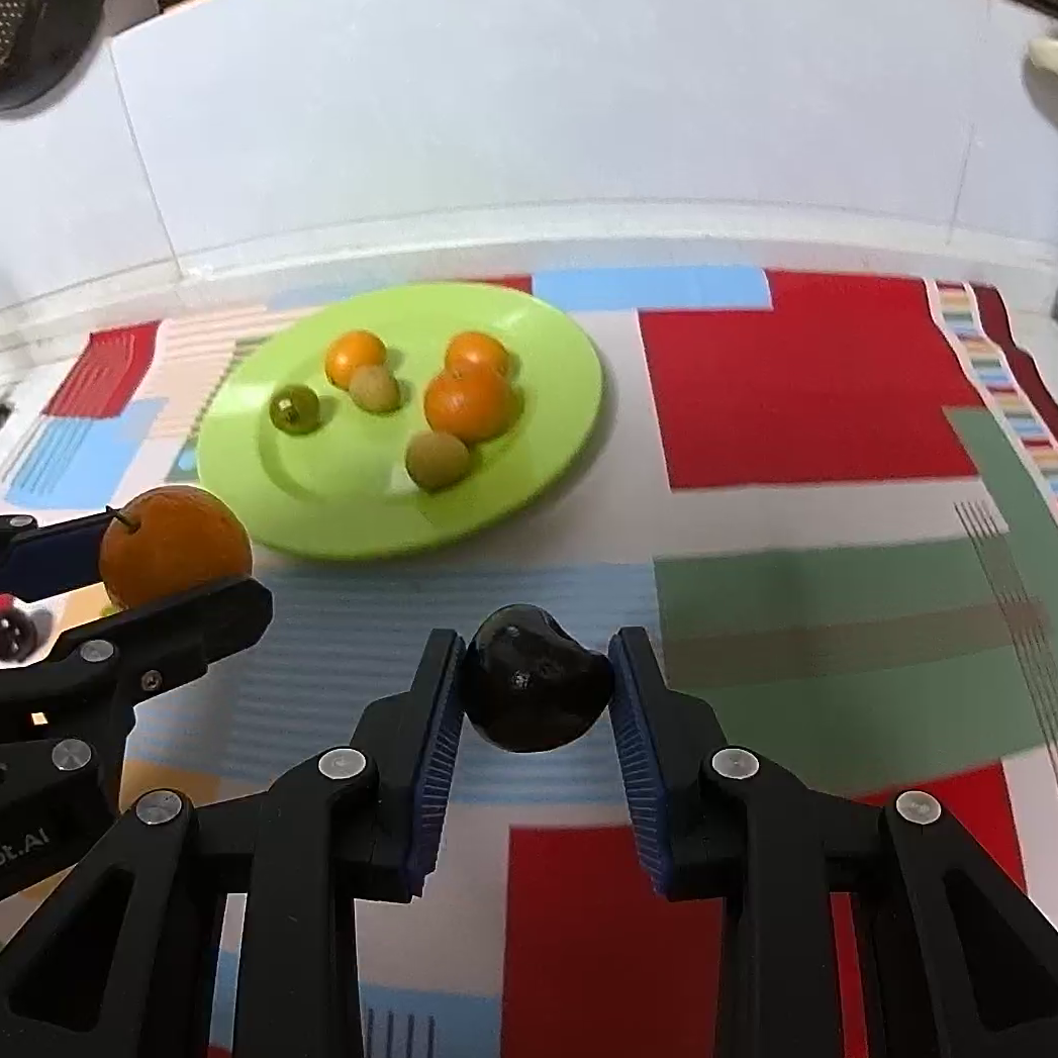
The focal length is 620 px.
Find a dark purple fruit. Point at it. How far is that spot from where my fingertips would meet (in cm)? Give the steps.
Where the fingertips would meet: pixel (541, 650), depth ≈ 12.9 cm
Dark purple fruit: pixel (530, 689), depth ≈ 10.6 cm
Forward = object depth - fingertip depth = 10.6 - 12.9 = -2.3 cm
Right of the fingertips ≈ -0.2 cm
Down from the fingertips ≈ 0.1 cm
Distance = √(forward² + right² + down²) = √((-2.3)² + (-0.2)² + 0.1²) = 2.3 cm
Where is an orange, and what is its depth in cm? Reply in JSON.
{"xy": [176, 539], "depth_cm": 12.5}
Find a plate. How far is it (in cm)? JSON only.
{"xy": [333, 492], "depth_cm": 28.8}
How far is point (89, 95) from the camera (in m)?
0.291
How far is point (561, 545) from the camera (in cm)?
26.3
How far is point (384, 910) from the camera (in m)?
0.163
